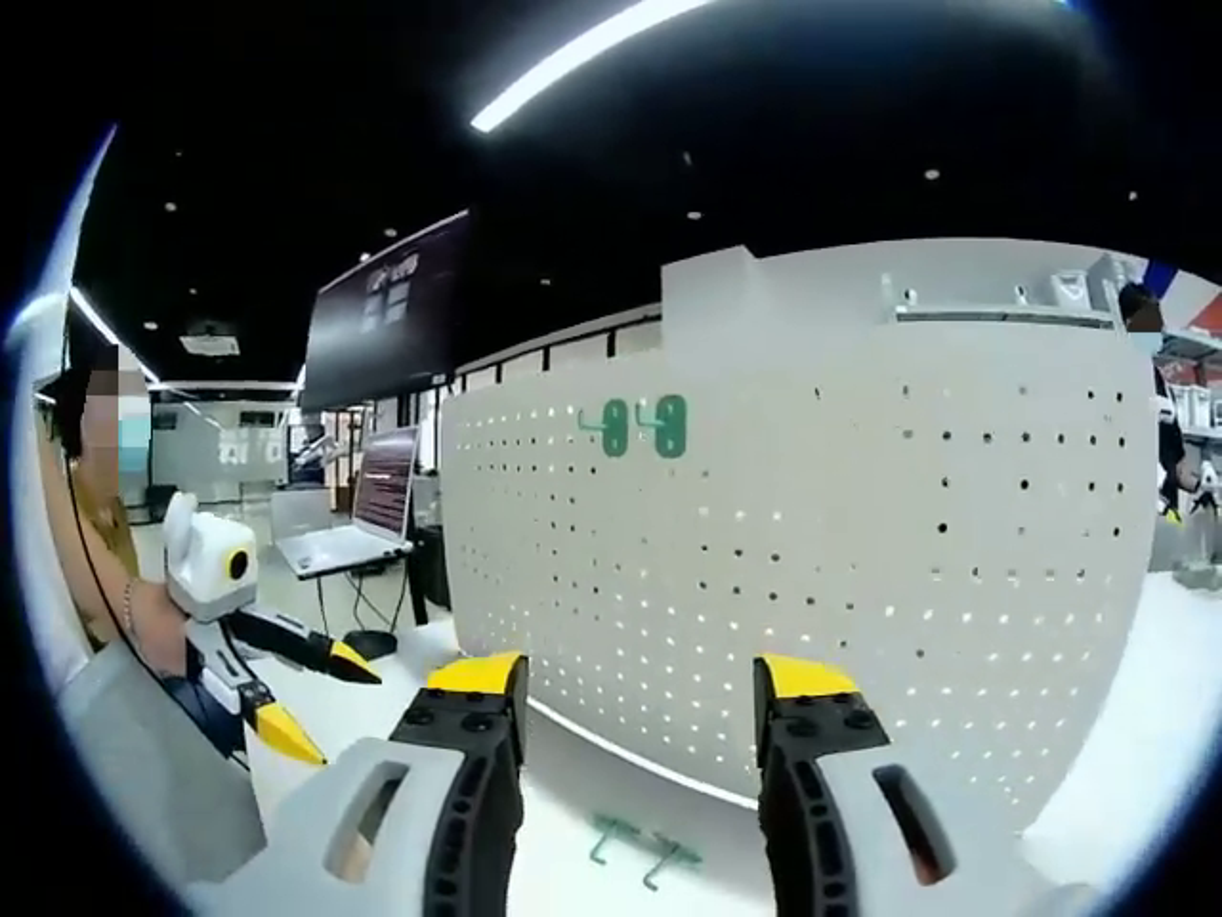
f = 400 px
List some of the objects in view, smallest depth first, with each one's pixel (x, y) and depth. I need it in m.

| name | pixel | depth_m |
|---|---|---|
| white pegboard | [957, 520] | 0.170 |
| large black monitor | [384, 327] | 0.672 |
| laptop | [377, 530] | 0.771 |

